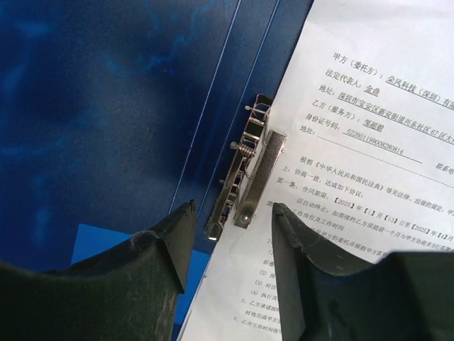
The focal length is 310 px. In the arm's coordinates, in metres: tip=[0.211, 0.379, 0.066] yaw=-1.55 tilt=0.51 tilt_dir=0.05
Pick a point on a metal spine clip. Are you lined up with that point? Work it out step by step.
Metal spine clip: pixel (251, 170)
Going straight down, the gripper lands at: (234, 175)
Gap right in the picture ~ 0.010 m
Gap up in the picture ~ 0.003 m
Picture right, in the arm's axes = (cos(yaw), sin(yaw)) = (cos(-1.55), sin(-1.55)) = (0.021, -1.000)
Picture up, in the arm's axes = (-sin(yaw), cos(yaw)) = (1.000, 0.021)
Move = gap right * picture right + gap up * picture up = 0.010 * (0.021, -1.000) + 0.003 * (1.000, 0.021) = (0.003, -0.010) m
Goal = tip + move = (0.211, 0.379) + (0.003, -0.010) = (0.214, 0.369) m
Distance to move = sqrt(0.003**2 + (-0.010)**2) = 0.010 m
Lined up (within 0.02 m)? 0.010 < 0.02, so yes
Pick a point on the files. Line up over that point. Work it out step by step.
Files: pixel (407, 142)
Going straight down, the gripper lands at: (234, 175)
Gap right in the picture ~ 0.107 m
Gap up in the picture ~ 0.020 m
Picture right, in the arm's axes = (cos(yaw), sin(yaw)) = (cos(-1.55), sin(-1.55)) = (0.021, -1.000)
Picture up, in the arm's axes = (-sin(yaw), cos(yaw)) = (1.000, 0.021)
Move = gap right * picture right + gap up * picture up = 0.107 * (0.021, -1.000) + 0.020 * (1.000, 0.021) = (0.022, -0.107) m
Goal = tip + move = (0.211, 0.379) + (0.022, -0.107) = (0.233, 0.272) m
Distance to move = sqrt(0.022**2 + (-0.107)**2) = 0.109 m
Lined up before moving (within 0.02 m)? 0.109 >= 0.02, so no
